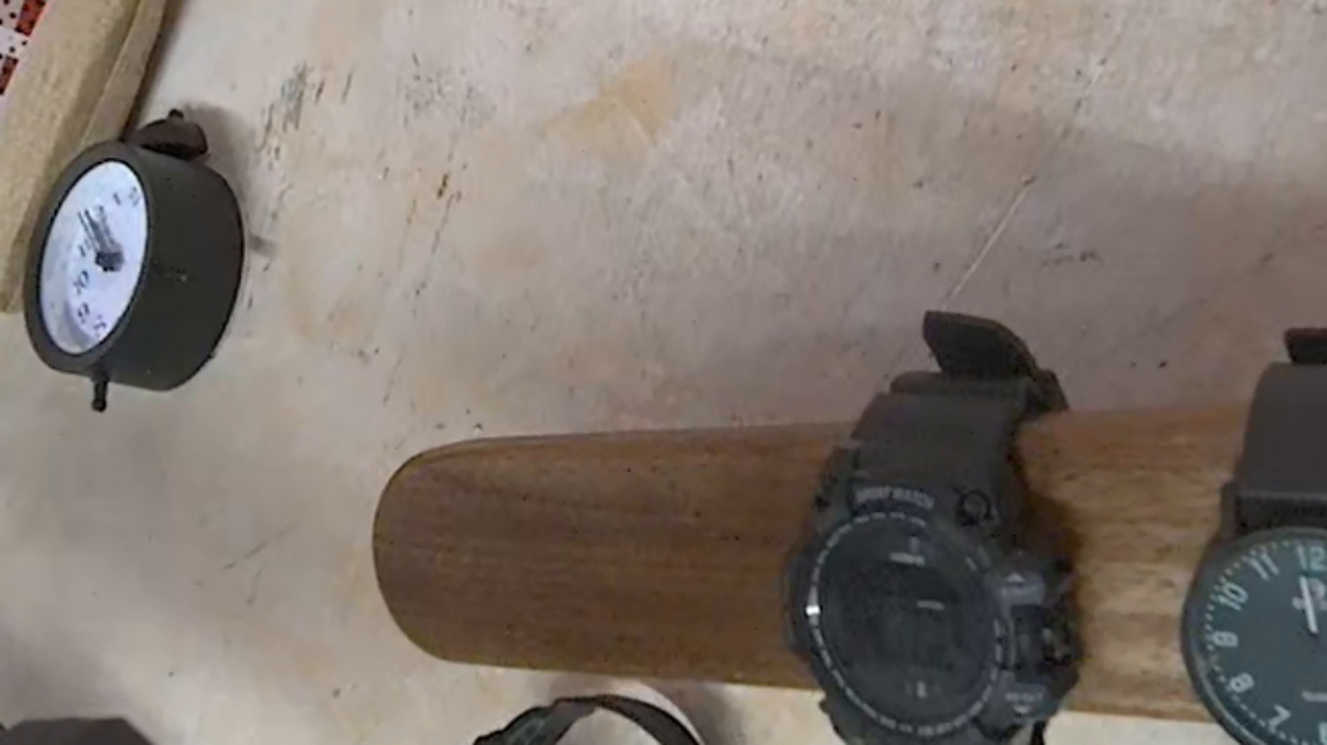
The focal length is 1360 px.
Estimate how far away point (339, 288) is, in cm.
49.6
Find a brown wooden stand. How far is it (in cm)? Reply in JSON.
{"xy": [560, 551], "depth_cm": 30.7}
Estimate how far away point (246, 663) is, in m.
0.485
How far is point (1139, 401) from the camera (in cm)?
32.4
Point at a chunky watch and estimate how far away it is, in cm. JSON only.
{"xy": [924, 575], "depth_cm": 24.1}
